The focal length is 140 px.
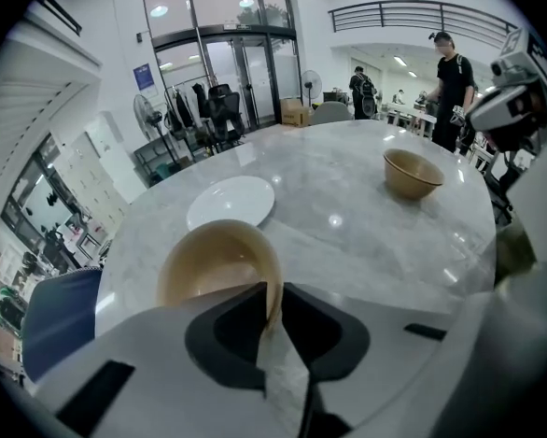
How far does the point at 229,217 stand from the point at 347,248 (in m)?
0.171

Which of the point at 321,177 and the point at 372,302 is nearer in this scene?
the point at 372,302

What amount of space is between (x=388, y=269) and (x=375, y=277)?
0.021 meters

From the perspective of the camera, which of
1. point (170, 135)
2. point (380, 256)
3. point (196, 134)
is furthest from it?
point (196, 134)

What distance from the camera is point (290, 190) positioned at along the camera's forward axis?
0.789 feet

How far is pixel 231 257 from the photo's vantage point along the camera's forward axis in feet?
0.461

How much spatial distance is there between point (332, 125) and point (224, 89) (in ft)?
5.919

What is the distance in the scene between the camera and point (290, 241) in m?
0.175

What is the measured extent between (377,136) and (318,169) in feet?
1.189

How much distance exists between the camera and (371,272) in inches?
5.24

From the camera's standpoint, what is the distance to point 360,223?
0.579 feet

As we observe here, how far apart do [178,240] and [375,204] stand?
1.047 ft

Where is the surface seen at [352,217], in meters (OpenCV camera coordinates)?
(0.112, -0.002, 0.186)

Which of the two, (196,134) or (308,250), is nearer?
(308,250)

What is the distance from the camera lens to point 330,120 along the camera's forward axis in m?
1.158

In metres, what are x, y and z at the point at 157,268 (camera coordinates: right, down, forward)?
(-0.174, 0.076, 0.169)

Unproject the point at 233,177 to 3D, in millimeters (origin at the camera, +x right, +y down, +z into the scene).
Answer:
(-82, -85, 276)

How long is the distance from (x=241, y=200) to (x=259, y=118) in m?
3.944

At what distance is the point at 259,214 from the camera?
20.3 cm

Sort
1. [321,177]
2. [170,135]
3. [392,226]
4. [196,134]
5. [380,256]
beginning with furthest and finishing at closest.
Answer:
[196,134] > [170,135] > [321,177] > [392,226] > [380,256]

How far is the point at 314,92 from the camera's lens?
9.697 ft

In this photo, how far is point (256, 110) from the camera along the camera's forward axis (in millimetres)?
2999

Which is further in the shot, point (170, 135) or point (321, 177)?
point (170, 135)
